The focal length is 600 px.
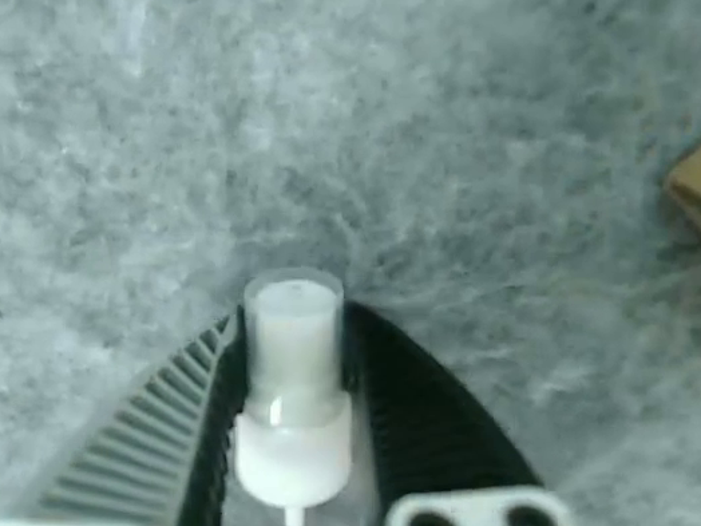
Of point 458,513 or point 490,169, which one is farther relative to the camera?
point 490,169

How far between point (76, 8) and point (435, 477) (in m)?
0.090

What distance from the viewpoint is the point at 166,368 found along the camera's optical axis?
10.6 cm

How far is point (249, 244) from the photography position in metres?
0.111

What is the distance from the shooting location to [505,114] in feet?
0.340

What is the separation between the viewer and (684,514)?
0.143 metres

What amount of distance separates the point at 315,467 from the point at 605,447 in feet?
0.207

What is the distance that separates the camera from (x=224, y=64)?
0.099m

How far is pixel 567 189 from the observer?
0.110 metres

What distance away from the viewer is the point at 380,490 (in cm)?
8.2

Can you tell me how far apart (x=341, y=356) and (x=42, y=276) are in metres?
0.059

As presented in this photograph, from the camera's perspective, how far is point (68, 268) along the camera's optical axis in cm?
11.2

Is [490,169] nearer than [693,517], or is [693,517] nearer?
[490,169]

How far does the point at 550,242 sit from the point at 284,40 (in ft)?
0.196

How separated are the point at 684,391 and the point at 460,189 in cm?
6.5

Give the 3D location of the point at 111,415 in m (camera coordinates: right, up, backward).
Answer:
(-0.038, -0.024, -0.095)

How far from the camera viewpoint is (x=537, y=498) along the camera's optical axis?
0.078 m

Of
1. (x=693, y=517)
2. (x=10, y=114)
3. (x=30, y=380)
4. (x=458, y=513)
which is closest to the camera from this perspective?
(x=458, y=513)

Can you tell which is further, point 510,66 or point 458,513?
point 510,66

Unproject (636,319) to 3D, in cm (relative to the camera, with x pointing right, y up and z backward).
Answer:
(5.5, -1.1, -12.1)

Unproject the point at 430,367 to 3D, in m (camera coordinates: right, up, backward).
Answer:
(0.014, -0.018, -0.107)

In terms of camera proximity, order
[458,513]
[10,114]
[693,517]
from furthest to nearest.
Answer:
[693,517]
[10,114]
[458,513]

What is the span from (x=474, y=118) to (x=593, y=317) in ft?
0.154
